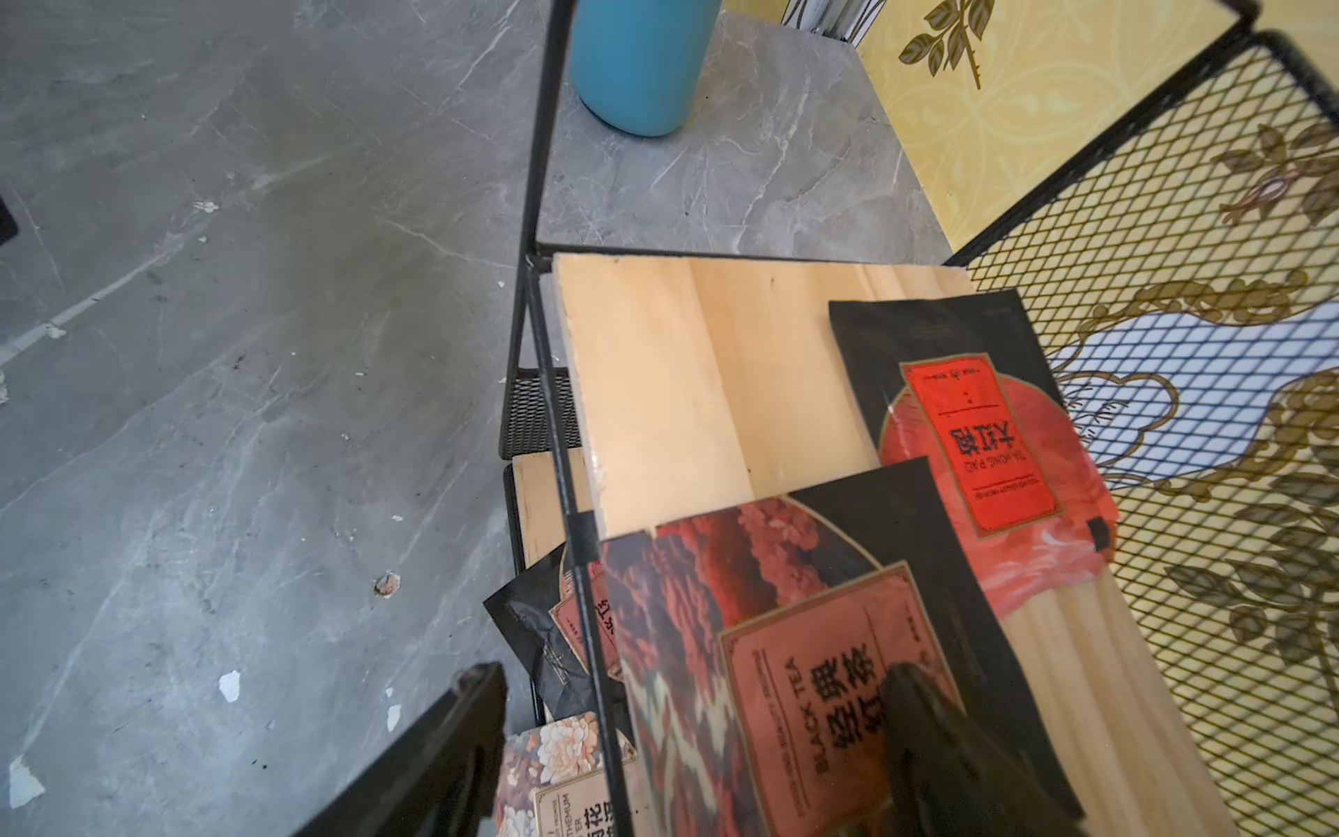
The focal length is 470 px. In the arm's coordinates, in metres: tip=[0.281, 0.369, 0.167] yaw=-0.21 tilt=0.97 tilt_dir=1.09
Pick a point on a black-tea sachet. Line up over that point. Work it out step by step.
Black-tea sachet: pixel (797, 653)
Where the gripper would land: (686, 690)
Error right in the image ≈ 0.018 m
Error up in the image ≈ 0.006 m
Image right, in the arm's axes = (cos(yaw), sin(yaw)) = (cos(-0.21), sin(-0.21)) = (0.978, -0.208)
Image up, in the arm's axes = (-sin(yaw), cos(yaw)) = (0.208, 0.978)
Move = error right × image right + error up × image up = 0.018 × (0.978, -0.208) + 0.006 × (0.208, 0.978) = (0.019, 0.002) m
New position = tip + move = (0.281, 0.369) + (0.019, 0.002) = (0.300, 0.371) m
Length of the move = √(0.019² + 0.002²) = 0.019 m
Lined up to begin with (within 0.02 m)? 0.019 < 0.02, so yes
